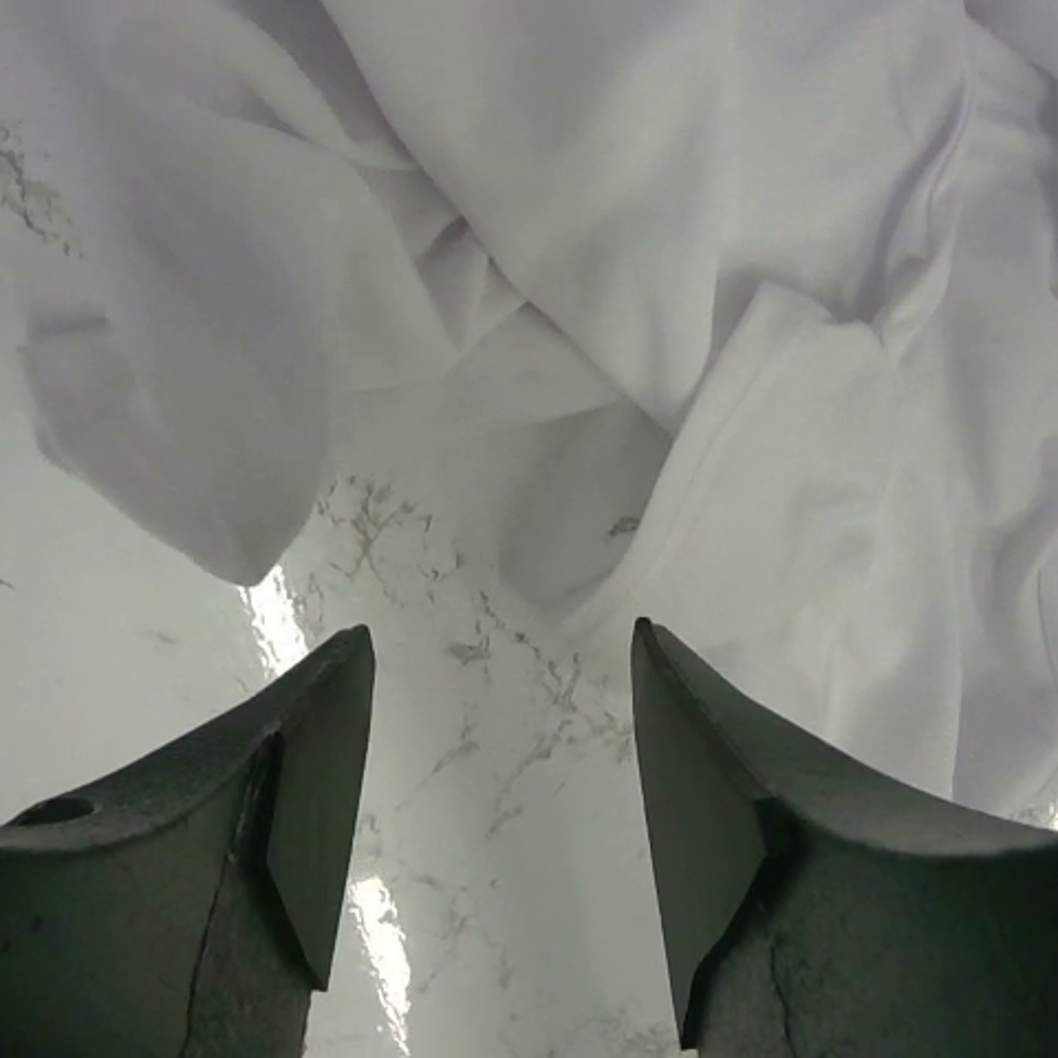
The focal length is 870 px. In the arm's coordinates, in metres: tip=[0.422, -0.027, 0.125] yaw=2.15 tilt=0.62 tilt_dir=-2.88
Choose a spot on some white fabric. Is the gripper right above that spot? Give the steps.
White fabric: pixel (878, 199)
Going straight down, the gripper lands at: (420, 487)
Error right in the picture ≈ 0.115 m
Error up in the picture ≈ 0.078 m
Picture right, in the arm's axes = (cos(yaw), sin(yaw)) = (cos(2.15), sin(2.15)) = (-0.547, 0.837)
Picture up, in the arm's axes = (-sin(yaw), cos(yaw)) = (-0.837, -0.547)
Move = error right × picture right + error up × picture up = 0.115 × (-0.547, 0.837) + 0.078 × (-0.837, -0.547) = (-0.128, 0.054) m
Goal = tip + move = (0.422, -0.027) + (-0.128, 0.054) = (0.294, 0.027) m
Distance to move = √((-0.128)² + 0.054²) = 0.139 m
Lined up (within 0.02 m)? 0.139 ≥ 0.02, so no
